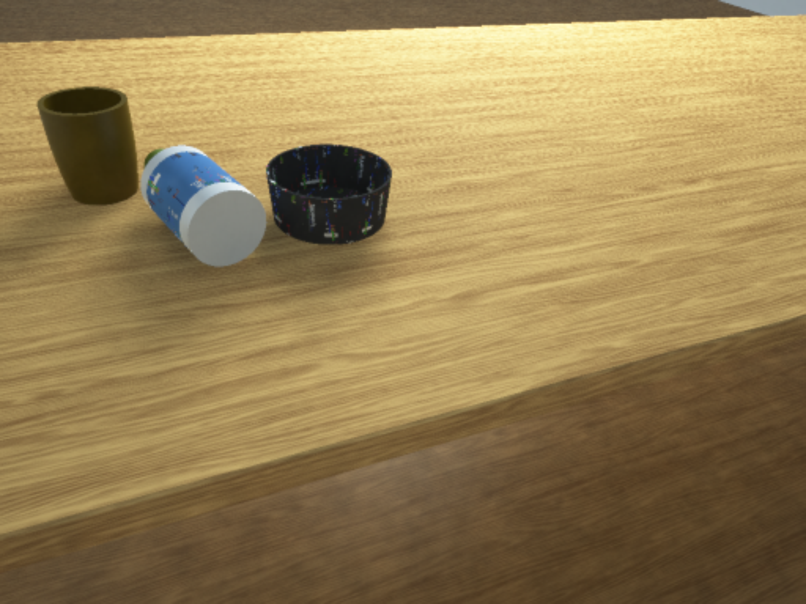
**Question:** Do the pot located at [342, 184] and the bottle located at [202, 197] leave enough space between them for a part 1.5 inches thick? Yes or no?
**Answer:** No.

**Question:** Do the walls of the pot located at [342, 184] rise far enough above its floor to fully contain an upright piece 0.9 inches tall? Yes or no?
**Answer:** Yes.

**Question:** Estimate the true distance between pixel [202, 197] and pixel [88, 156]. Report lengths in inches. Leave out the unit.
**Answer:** 5.7

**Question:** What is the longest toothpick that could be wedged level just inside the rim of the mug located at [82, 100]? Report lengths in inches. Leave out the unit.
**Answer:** 2.4

